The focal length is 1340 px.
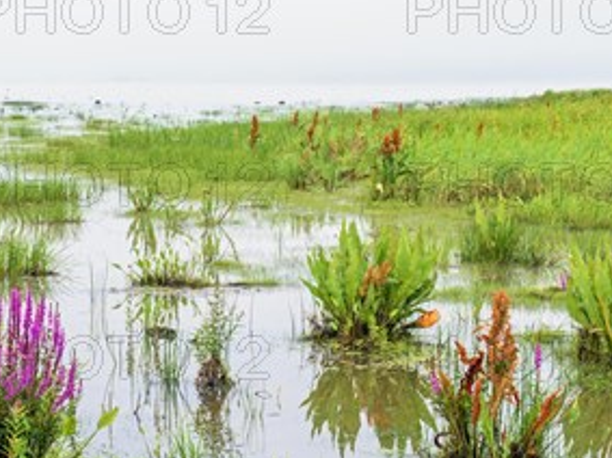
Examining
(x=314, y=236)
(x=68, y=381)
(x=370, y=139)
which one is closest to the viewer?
(x=68, y=381)

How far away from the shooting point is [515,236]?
11.5 meters

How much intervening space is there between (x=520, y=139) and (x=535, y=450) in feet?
45.6

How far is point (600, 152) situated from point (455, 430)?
1216cm

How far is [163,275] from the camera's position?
33.4 feet

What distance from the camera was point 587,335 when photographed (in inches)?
301

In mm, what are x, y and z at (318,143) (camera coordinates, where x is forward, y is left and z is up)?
(20365, -191, 1295)

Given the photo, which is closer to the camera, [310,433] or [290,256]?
[310,433]

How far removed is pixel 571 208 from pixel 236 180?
6.26 metres

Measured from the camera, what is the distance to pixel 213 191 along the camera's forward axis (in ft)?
57.6

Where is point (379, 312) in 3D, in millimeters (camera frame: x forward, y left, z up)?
(8216, -446, -508)

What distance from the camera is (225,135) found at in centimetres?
2410

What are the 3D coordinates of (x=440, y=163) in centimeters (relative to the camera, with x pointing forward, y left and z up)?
(1679, -165, 82)

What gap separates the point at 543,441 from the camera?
18.8 ft

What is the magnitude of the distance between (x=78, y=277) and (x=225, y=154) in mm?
10235

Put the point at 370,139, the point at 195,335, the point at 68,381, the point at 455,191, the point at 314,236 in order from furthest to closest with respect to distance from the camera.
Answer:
the point at 370,139 > the point at 455,191 > the point at 314,236 > the point at 195,335 > the point at 68,381

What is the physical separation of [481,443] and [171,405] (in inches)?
67.9

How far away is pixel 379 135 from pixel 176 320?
12594mm

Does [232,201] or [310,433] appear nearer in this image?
[310,433]

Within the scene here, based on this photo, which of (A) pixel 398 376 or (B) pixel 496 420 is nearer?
(B) pixel 496 420

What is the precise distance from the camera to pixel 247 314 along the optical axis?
9.00 metres

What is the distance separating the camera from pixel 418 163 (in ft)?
55.2

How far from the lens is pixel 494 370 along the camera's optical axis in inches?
221
